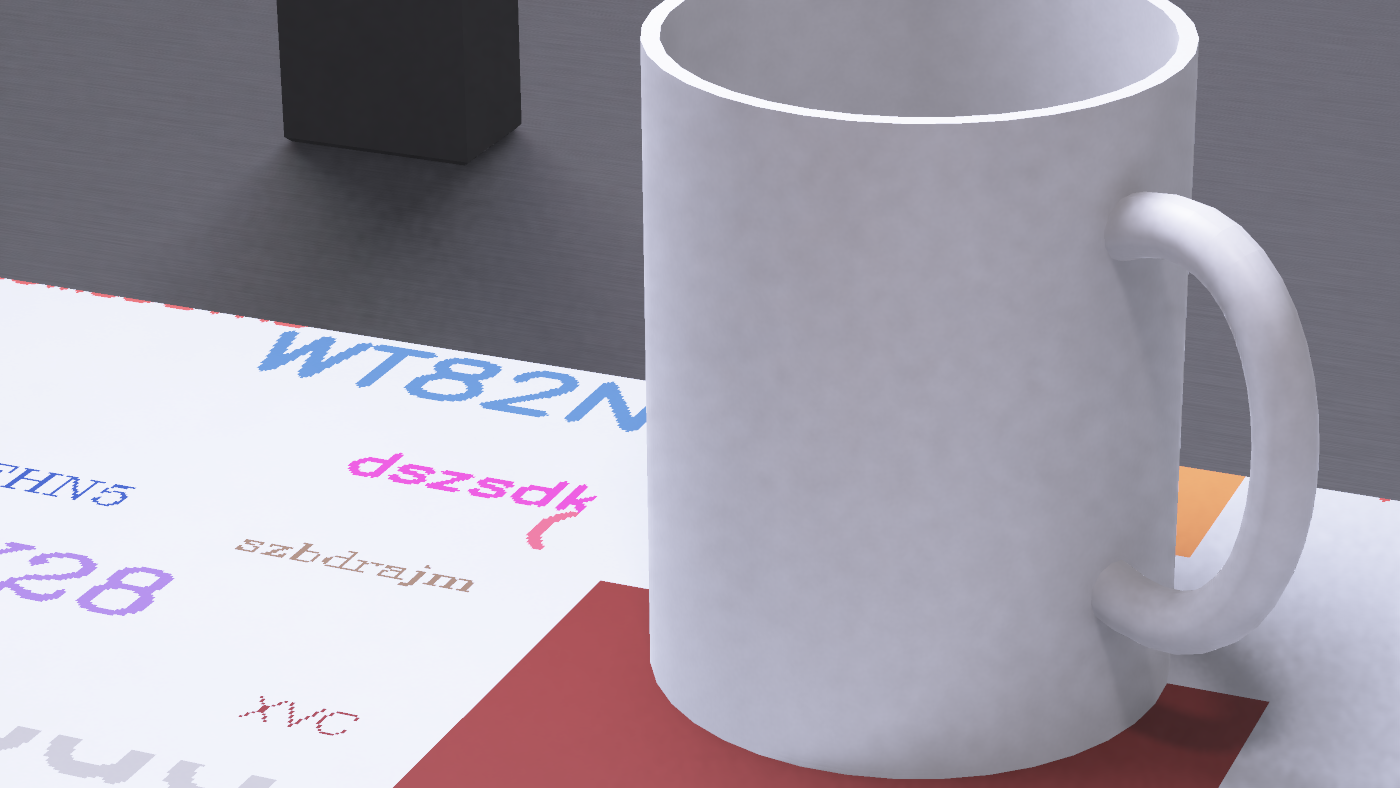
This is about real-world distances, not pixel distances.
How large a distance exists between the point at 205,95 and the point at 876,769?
2.261m

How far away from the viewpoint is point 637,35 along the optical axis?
115.14 inches

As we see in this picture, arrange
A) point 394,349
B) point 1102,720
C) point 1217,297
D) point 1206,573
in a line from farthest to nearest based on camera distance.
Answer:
point 394,349 → point 1206,573 → point 1102,720 → point 1217,297

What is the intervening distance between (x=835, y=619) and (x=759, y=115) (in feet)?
0.268

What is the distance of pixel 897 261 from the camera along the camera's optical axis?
0.558 m

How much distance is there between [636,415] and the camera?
72.4 cm

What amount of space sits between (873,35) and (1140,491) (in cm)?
9.4

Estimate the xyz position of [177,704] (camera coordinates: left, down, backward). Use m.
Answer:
(0.086, 0.051, -0.618)

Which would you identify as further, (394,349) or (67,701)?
(394,349)

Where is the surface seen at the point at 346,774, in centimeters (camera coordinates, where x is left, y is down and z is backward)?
(5.6, 6.0, -59.6)

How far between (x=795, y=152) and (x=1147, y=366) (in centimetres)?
6.9

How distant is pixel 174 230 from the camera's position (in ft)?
8.345

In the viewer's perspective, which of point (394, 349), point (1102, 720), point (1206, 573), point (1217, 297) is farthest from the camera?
point (394, 349)

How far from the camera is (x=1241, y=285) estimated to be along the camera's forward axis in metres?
0.550

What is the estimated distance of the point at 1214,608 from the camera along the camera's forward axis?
572 mm

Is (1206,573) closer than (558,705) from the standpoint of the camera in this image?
No

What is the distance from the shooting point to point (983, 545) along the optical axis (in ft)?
1.895

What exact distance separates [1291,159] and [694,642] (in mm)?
2101

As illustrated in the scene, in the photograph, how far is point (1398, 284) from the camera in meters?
2.434

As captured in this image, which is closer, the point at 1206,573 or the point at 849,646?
the point at 849,646

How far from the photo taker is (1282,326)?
550 mm

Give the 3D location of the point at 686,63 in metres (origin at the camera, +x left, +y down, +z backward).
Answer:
(0.002, -0.054, -0.610)
